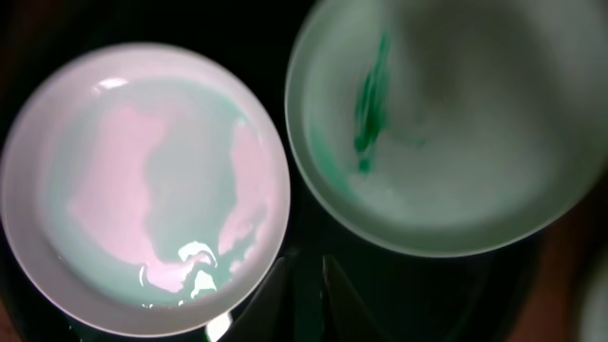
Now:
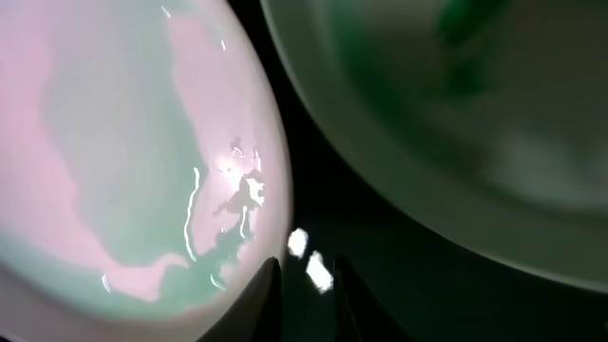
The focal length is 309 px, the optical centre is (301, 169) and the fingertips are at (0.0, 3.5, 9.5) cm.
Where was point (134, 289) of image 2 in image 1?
[165, 282]
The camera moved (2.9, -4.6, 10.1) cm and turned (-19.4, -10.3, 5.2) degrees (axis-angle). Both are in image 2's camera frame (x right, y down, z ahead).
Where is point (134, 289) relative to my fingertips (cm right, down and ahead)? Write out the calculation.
Same point in image 1: (165, 282)
Lens distortion: small
Without the rotation = (165, 282) rotated by (19.4, 10.3, -5.2) degrees = (239, 178)
Shift in y = 178 - 289 = -111 px
Pixels from centre = 178 - 169 = 9 px
Depth = (focal length × move down - pixels from centre × move ahead) / shift = (309 × (-4.6) - 9 × 10.1) / (-111) = (-1421.4 - 90.9) / (-111) = -1512.3 / (-111) = 13.6 cm
Right of the camera = (x - centre x) × depth / focal length = (134 - 301) × 13.6 / 309 = -7.4 cm
Down from the camera = (y - centre y) × depth / focal length = (289 - 169) × 13.6 / 309 = 5.3 cm
Offset = (right, down, depth) - fingertips = (-7.4, 5.3, 13.6) - (0.0, 3.5, 9.5) = (-7.4, 1.8, 4.1) cm
Is that point where the fingertips would close? no
